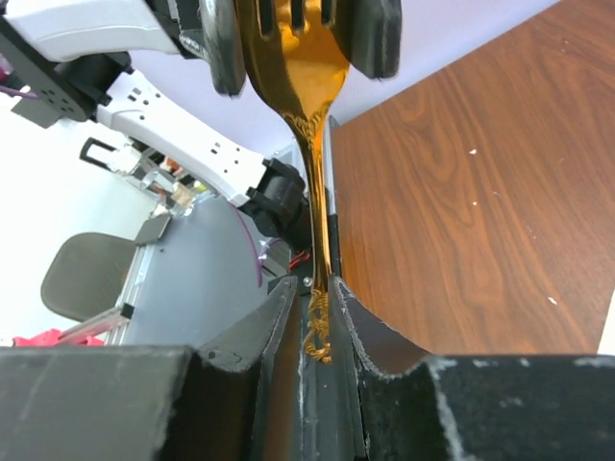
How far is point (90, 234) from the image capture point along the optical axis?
54.82 inches

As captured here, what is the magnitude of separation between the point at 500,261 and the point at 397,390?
0.406 meters

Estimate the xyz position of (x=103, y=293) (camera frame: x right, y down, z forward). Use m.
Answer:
(-0.735, 0.198, 1.301)

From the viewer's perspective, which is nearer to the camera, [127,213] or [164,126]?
[164,126]

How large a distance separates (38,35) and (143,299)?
592 millimetres

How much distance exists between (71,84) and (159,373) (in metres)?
0.455

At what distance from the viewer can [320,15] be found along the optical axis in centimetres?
8.6

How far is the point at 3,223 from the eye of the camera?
1327 millimetres

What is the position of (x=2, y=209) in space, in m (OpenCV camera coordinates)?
(-1.121, -0.096, 1.338)

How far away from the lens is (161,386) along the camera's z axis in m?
0.039

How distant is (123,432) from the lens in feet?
0.104

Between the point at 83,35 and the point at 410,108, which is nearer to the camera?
the point at 83,35

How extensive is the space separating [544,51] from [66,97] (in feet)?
2.009

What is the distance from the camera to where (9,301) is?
4.120 feet

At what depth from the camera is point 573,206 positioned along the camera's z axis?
1.285 ft

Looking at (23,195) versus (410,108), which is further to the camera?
(23,195)

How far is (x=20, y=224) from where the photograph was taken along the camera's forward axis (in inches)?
53.88
